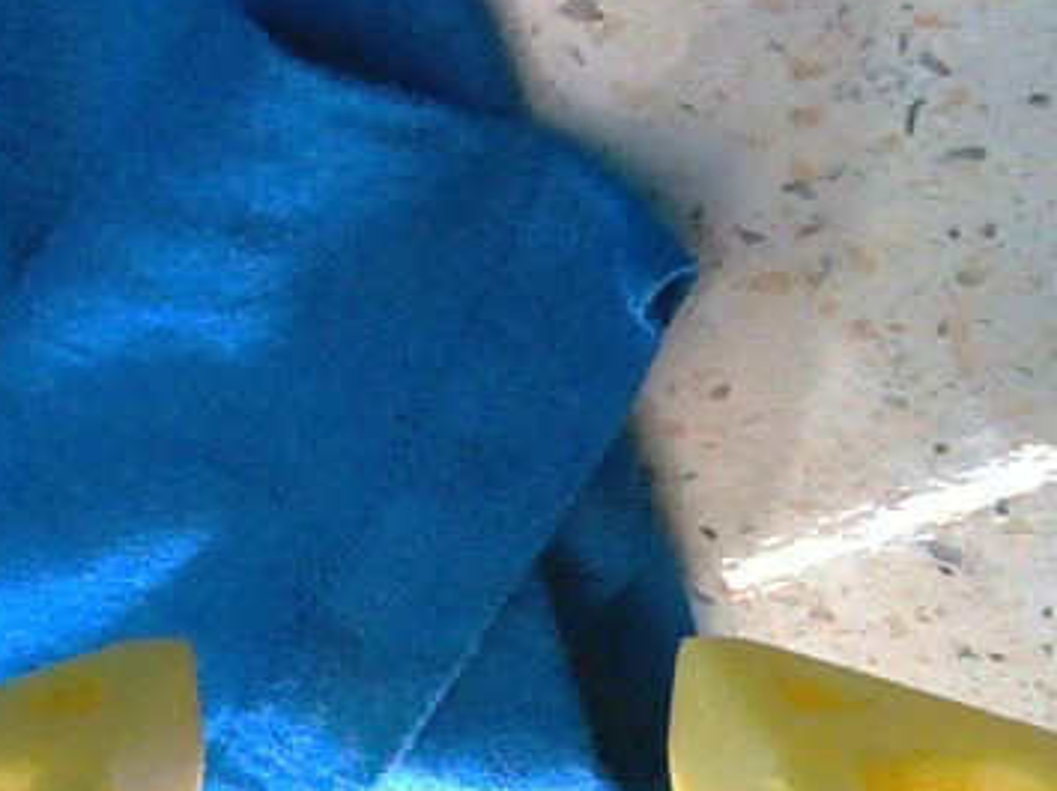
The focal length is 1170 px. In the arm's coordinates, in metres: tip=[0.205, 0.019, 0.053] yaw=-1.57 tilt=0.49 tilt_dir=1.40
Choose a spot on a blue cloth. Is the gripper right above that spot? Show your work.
Blue cloth: at (25, 234)
Going straight down, the gripper lands at: (598, 468)
Error right in the image: about -0.078 m
Error up in the image: about 0.015 m
Image right, in the arm's axes = (cos(yaw), sin(yaw)) = (cos(-1.57), sin(-1.57)) = (0.001, -1.000)
Image up, in the arm's axes = (-sin(yaw), cos(yaw)) = (1.000, 0.001)
Move = error right * image right + error up * image up = -0.078 * (0.001, -1.000) + 0.015 * (1.000, 0.001) = (0.015, 0.078) m
Goal = tip + move = (0.205, 0.019) + (0.015, 0.078) = (0.220, 0.097) m
Length of the move = sqrt(0.015^2 + 0.078^2) = 0.079 m
Lined up (within 0.02 m)? 0.079 >= 0.02, so no
